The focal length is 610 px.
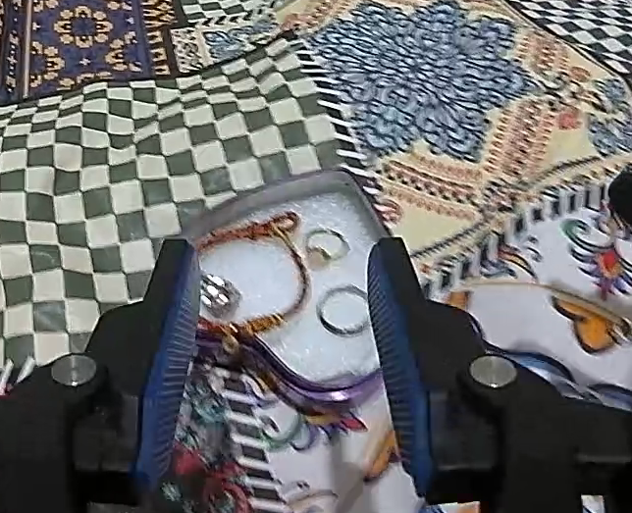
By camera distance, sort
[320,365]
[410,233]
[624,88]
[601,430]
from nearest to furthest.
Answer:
[601,430]
[320,365]
[410,233]
[624,88]

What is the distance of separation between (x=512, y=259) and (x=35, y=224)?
0.708 ft

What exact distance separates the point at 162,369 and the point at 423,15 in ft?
1.10

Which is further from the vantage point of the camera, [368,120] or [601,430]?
[368,120]

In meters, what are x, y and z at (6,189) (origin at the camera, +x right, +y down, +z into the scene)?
(-0.149, -0.026, 0.263)

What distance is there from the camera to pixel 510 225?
0.868ft

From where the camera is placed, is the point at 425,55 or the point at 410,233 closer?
the point at 410,233

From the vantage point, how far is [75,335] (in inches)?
9.61

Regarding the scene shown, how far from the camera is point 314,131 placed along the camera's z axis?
0.30 metres

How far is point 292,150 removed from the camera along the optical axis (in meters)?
0.30

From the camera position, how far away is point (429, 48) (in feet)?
1.13

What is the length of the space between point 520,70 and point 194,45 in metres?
0.21

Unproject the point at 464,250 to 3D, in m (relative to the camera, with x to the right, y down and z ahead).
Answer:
(0.068, -0.001, 0.274)

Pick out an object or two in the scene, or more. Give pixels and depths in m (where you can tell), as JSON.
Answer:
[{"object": "quilt", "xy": [50, 180], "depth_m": 0.275}, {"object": "plain ring", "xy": [342, 315]}, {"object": "beaded bracelet", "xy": [256, 231]}, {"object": "small gold ring", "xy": [325, 246]}, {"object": "stone ring", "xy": [219, 295]}]

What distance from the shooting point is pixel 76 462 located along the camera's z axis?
0.232ft

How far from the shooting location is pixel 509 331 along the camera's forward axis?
23.1cm

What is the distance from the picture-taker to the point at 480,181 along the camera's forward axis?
0.961 feet

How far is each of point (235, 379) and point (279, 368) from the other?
35 millimetres
